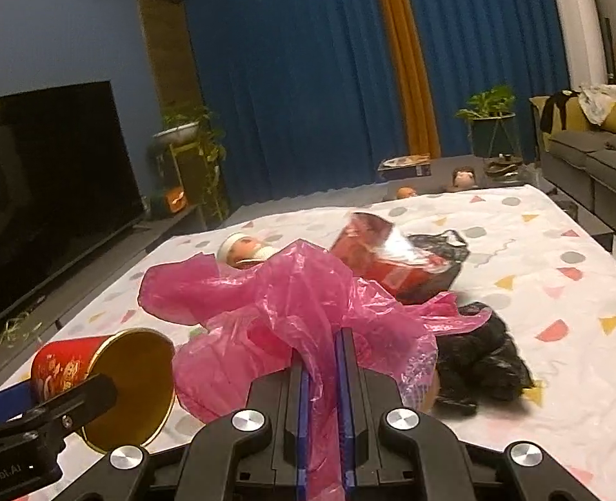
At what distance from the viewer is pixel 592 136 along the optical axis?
1847mm

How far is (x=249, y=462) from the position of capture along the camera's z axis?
7.1cm

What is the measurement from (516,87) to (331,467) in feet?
11.512

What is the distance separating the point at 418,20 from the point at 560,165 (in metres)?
1.648

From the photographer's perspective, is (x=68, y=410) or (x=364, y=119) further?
(x=364, y=119)

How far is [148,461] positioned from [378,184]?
3314mm

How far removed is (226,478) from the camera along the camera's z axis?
0.202 ft

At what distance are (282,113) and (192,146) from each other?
1.178 m

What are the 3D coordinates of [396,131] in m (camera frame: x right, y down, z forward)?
(0.735, -0.996, 3.179)

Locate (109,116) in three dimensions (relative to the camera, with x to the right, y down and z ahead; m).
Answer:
(-1.084, -0.723, 1.896)

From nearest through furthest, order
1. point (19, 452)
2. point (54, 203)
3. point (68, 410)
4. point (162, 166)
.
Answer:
point (19, 452), point (68, 410), point (54, 203), point (162, 166)

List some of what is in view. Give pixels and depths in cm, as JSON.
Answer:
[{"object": "patterned sheet", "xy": [615, 374], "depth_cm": 23.1}, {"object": "pink plastic bag", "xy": [286, 316], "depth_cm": 11.9}, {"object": "black bag", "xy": [479, 361], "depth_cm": 25.8}]

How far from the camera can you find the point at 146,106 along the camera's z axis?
2.474 metres

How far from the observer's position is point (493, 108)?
134.9 centimetres

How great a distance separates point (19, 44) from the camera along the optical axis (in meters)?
1.373

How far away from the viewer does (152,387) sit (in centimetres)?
21.6

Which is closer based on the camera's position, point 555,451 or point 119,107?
point 555,451

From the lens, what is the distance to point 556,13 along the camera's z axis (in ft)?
8.064
